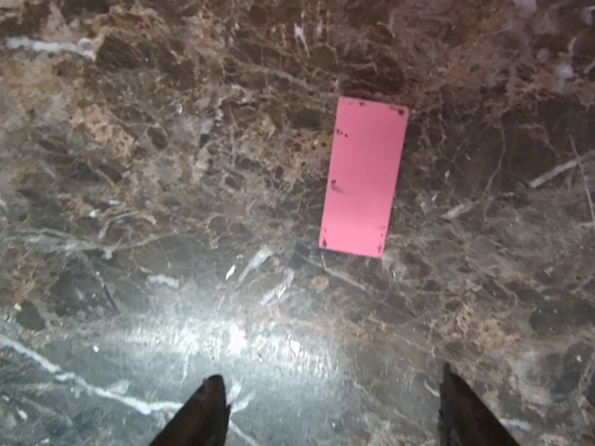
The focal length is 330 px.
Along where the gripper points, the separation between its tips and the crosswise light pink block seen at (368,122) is 2.7 in.
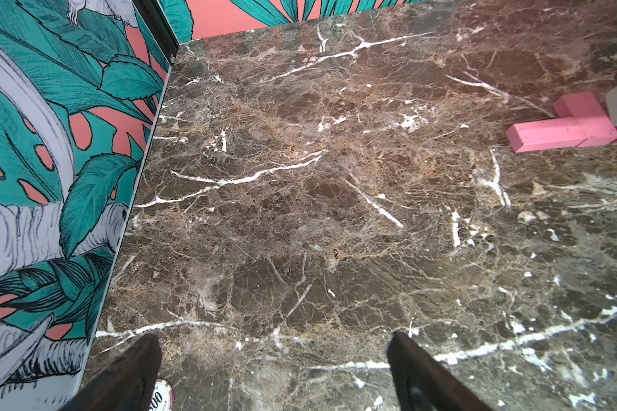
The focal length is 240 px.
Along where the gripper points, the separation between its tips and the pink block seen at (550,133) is 8.5 in.
